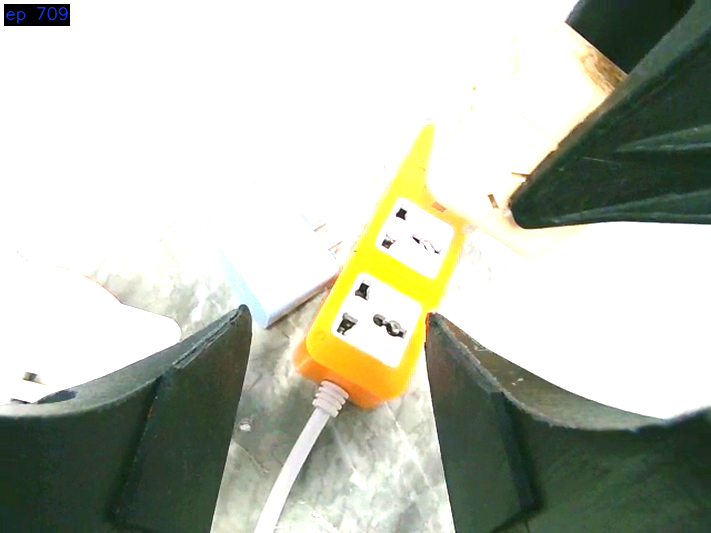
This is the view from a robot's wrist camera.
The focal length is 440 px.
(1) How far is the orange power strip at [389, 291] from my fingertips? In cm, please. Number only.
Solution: 5.9
